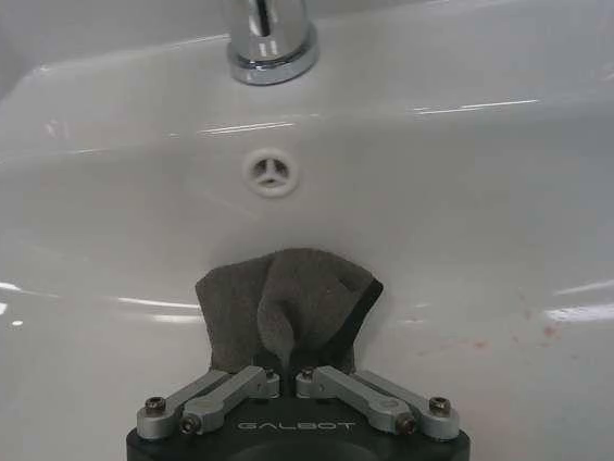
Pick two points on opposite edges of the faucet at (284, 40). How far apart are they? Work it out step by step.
True span ≈ 4.6 cm
Edge pixels: (229, 44), (317, 38)
Apparent span = sqrt((317 - 229)^2 + (44 - 38)^2) = 88 px
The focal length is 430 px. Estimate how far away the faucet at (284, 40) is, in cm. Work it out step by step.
Distance from the camera = focal length * true span / apparent span = 430 * 4.6 / 88 = 22.5 cm
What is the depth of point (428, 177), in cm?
20.4
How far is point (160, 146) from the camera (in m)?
0.223
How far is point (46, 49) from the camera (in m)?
0.279
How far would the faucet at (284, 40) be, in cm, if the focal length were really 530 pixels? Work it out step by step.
Distance from the camera = focal length * true span / apparent span = 530 * 4.6 / 88 = 27.7 cm
